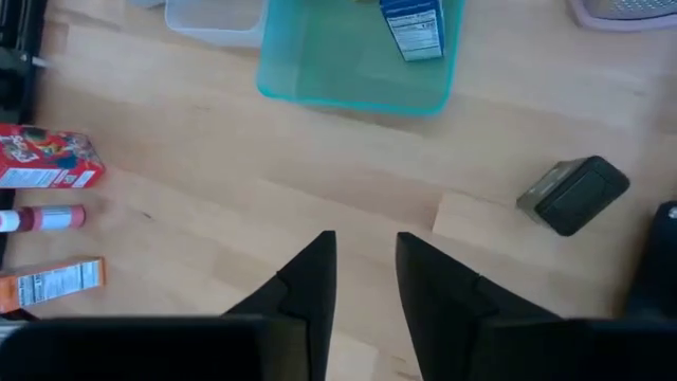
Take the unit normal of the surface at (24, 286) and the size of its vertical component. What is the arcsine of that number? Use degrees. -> Approximately 2 deg.
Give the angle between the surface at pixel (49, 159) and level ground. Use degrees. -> Approximately 89 deg.
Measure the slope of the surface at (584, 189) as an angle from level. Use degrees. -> Approximately 1 deg.
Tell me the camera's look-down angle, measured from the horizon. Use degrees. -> Approximately 71 deg.
